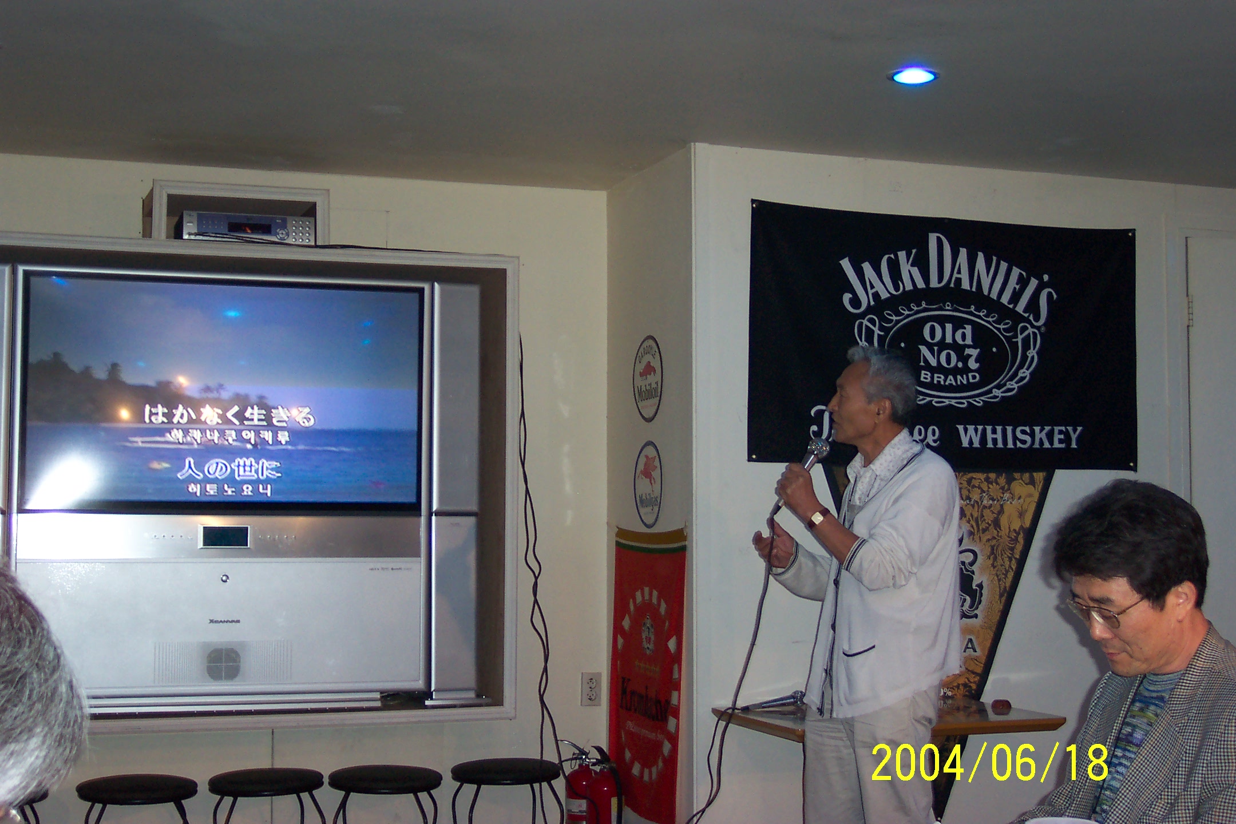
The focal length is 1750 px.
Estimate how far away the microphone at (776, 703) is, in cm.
549.8
